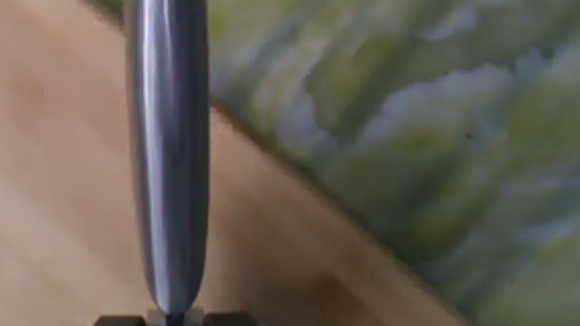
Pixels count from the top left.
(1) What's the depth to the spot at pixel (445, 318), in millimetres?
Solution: Around 351 mm.
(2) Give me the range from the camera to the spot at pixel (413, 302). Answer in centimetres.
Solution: It's roughly 35.1 cm from the lens.
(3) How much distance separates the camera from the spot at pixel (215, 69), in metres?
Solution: I'd say 0.352 m.
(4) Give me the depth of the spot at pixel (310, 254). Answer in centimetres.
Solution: About 35.1 cm.
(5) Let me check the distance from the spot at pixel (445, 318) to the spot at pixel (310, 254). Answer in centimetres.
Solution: Best guess: 5.4 cm.
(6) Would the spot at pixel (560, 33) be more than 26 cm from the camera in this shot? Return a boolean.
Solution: True
